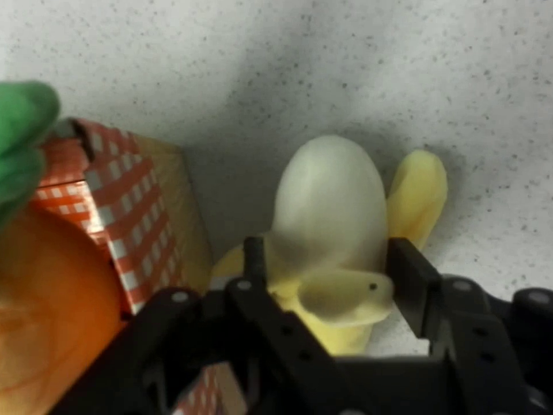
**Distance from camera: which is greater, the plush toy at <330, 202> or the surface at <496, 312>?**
plush toy at <330, 202>

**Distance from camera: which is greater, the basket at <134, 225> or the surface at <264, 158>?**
surface at <264, 158>

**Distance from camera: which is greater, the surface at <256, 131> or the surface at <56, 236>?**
surface at <256, 131>

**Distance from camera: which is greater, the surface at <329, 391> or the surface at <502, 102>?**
surface at <502, 102>

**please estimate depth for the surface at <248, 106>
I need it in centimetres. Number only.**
19.9

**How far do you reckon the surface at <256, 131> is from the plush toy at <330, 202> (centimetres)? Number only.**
6.7

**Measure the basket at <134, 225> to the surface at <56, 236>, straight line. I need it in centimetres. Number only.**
3.1

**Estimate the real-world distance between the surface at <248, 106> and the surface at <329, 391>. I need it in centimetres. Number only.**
14.8

